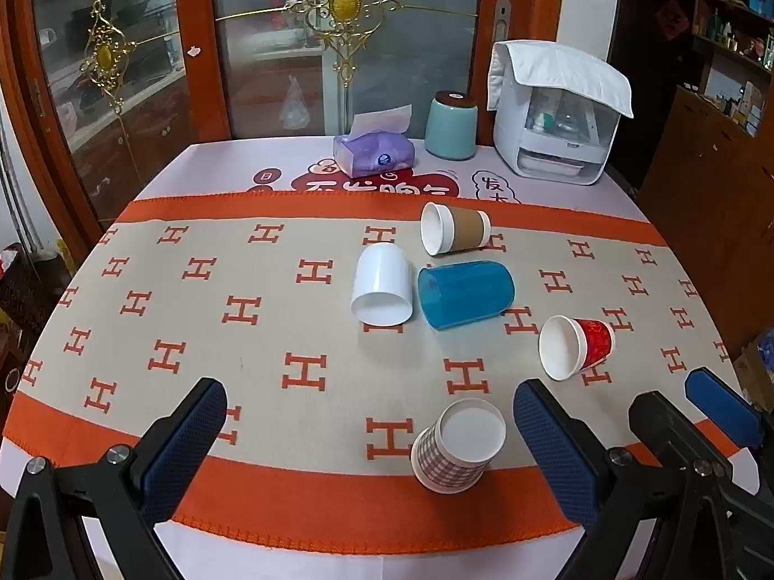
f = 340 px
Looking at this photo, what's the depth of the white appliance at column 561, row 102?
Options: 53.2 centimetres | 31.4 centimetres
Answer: 53.2 centimetres
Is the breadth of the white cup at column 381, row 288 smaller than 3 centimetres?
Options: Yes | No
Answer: No
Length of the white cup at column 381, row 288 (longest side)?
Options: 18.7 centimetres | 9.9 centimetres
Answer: 9.9 centimetres
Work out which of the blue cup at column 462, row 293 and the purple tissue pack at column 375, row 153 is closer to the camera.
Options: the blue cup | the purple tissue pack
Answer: the blue cup
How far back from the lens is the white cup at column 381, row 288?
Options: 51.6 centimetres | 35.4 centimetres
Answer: 35.4 centimetres
